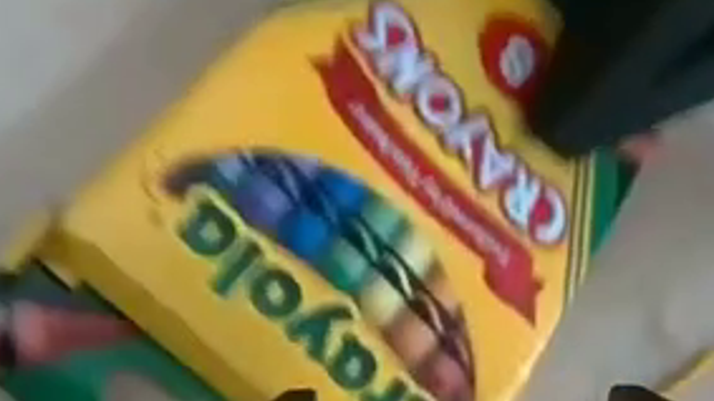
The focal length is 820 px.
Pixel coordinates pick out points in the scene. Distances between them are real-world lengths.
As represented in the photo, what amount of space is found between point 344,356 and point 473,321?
0.024 metres

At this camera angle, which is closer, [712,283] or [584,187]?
[584,187]

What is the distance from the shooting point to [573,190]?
0.149 meters

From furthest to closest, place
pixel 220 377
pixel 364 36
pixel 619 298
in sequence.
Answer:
pixel 619 298 → pixel 364 36 → pixel 220 377

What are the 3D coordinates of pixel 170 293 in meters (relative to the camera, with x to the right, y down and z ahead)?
(-0.024, 0.012, 0.109)

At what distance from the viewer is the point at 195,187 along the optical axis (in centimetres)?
11.4

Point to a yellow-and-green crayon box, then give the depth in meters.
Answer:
(334, 261), 0.121 meters

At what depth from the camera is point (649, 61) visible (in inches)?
5.29

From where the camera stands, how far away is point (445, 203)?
0.134m

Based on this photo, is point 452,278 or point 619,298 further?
point 619,298

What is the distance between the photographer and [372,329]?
0.398 ft

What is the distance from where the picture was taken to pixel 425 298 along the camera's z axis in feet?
0.417

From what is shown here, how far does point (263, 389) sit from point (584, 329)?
2.89 inches

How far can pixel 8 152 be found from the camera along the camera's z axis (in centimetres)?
11.4

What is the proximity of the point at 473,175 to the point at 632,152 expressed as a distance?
4.3 centimetres

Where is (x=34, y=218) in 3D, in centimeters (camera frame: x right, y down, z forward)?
(-4.3, 0.3, 11.3)

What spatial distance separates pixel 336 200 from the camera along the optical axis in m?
0.124

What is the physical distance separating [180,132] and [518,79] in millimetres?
63
